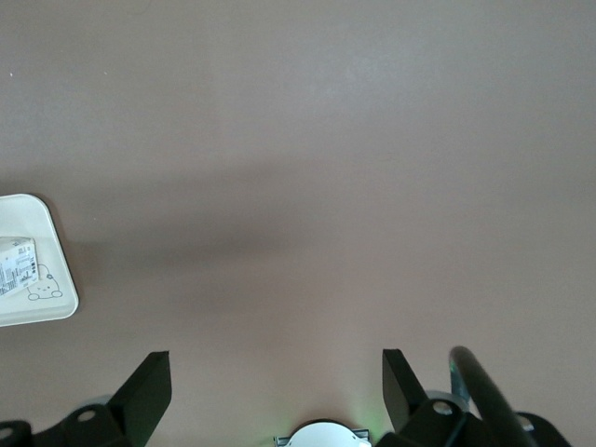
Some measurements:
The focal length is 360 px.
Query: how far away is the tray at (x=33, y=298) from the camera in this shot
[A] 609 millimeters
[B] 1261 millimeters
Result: [A]
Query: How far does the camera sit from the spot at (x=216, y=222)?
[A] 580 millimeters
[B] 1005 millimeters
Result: [A]
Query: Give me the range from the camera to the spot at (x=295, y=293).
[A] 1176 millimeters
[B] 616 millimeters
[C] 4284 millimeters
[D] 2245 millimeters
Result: [B]
